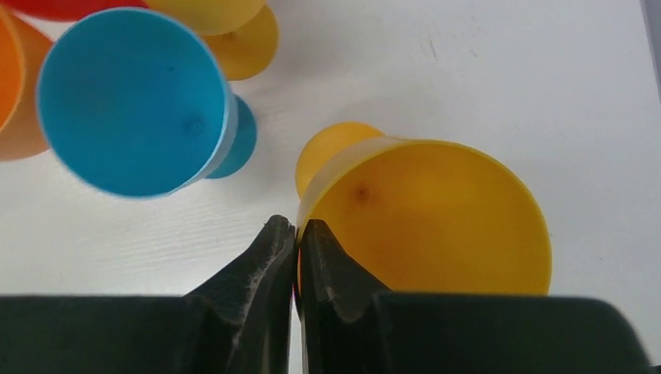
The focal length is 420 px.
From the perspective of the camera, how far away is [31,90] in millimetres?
178

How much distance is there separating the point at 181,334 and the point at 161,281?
338mm

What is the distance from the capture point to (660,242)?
15.18 inches

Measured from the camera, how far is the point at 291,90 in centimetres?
35.0

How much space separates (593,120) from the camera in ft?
1.235

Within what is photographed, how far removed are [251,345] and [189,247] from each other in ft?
0.995

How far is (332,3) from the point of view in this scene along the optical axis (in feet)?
1.152

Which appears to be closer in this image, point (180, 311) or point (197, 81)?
point (180, 311)

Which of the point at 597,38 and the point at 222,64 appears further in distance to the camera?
the point at 597,38

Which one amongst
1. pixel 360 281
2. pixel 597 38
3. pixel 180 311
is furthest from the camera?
pixel 597 38

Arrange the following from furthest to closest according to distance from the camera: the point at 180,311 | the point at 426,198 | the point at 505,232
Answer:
the point at 426,198
the point at 505,232
the point at 180,311

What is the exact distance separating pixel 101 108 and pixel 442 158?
0.171 m

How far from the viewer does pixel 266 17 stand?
0.341m

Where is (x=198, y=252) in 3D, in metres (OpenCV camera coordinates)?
(-0.111, 0.055, 0.346)

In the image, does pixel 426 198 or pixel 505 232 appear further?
pixel 426 198

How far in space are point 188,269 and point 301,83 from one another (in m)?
0.182

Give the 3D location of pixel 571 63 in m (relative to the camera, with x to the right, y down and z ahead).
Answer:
(0.209, -0.107, 0.373)

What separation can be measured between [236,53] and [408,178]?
222 mm

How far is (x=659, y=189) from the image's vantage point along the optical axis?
38.5 cm

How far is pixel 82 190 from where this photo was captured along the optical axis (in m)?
0.336

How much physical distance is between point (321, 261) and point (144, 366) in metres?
0.070

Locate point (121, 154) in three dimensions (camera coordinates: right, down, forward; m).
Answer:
(-0.113, -0.018, 0.219)

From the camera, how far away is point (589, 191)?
37.8 cm
